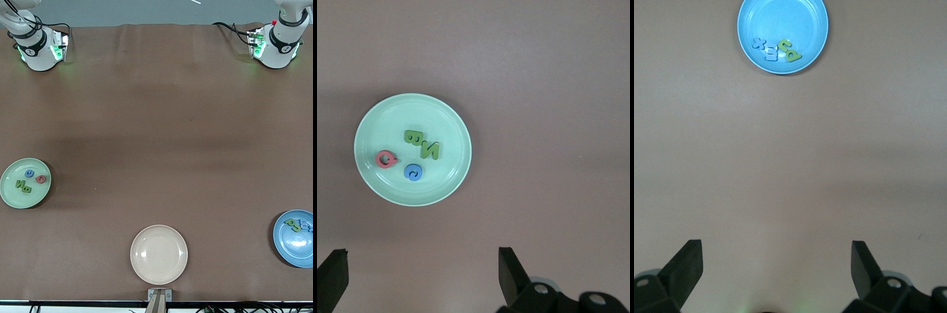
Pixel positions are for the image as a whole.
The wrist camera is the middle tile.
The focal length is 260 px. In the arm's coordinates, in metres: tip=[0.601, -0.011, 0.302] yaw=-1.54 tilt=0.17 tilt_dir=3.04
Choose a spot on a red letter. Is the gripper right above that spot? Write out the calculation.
Red letter: pixel (387, 158)
Spot straight below the gripper: (435, 146)
Offset right in the image ≈ -0.087 m
Offset up in the image ≈ -0.022 m
Image right, in the arm's axes = (cos(yaw), sin(yaw)) = (cos(-1.54), sin(-1.54)) = (0.031, -1.000)
Image up, in the arm's axes = (-sin(yaw), cos(yaw)) = (1.000, 0.031)
Move = offset right × image right + offset up × image up = -0.087 × (0.031, -1.000) + (-0.022) × (1.000, 0.031) = (-0.025, 0.086) m
Goal = tip + move = (0.601, -0.011) + (-0.025, 0.086) = (0.576, 0.075) m
Length of the move = √((-0.025)² + 0.086²) = 0.090 m
Lined up (within 0.02 m)? 0.090 ≥ 0.02, so no
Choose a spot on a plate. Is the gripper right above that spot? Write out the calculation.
Plate: pixel (369, 166)
Spot straight below the gripper: (435, 146)
Offset right in the image ≈ -0.117 m
Offset up in the image ≈ -0.032 m
Image right, in the arm's axes = (cos(yaw), sin(yaw)) = (cos(-1.54), sin(-1.54)) = (0.031, -1.000)
Image up, in the arm's axes = (-sin(yaw), cos(yaw)) = (1.000, 0.031)
Move = offset right × image right + offset up × image up = -0.117 × (0.031, -1.000) + (-0.032) × (1.000, 0.031) = (-0.036, 0.116) m
Goal = tip + move = (0.601, -0.011) + (-0.036, 0.116) = (0.565, 0.105) m
Length of the move = √((-0.036)² + 0.116²) = 0.121 m
Lined up (within 0.02 m)? 0.121 ≥ 0.02, so no
